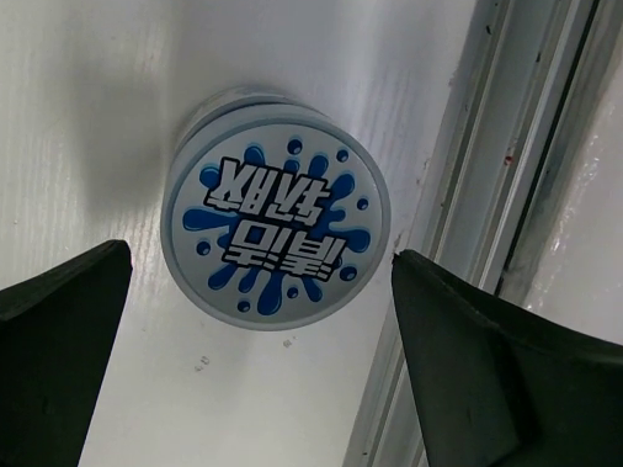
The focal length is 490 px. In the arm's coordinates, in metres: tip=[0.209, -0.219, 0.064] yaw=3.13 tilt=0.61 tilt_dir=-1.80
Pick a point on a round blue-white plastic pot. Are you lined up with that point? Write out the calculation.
Round blue-white plastic pot: at (276, 216)
Going straight down, the gripper lands at: (258, 256)
Error right in the picture ≈ 0.003 m
Error up in the picture ≈ 0.018 m
Picture right, in the arm's axes = (cos(yaw), sin(yaw)) = (cos(3.13), sin(3.13)) = (-1.000, 0.012)
Picture up, in the arm's axes = (-sin(yaw), cos(yaw)) = (-0.012, -1.000)
Move = error right × picture right + error up × picture up = 0.003 × (-1.000, 0.012) + 0.018 × (-0.012, -1.000) = (-0.003, -0.018) m
Goal = tip + move = (0.209, -0.219) + (-0.003, -0.018) = (0.206, -0.237) m
Distance to move = √((-0.003)² + (-0.018)²) = 0.018 m
Lined up (within 0.02 m)? 0.018 < 0.02, so yes
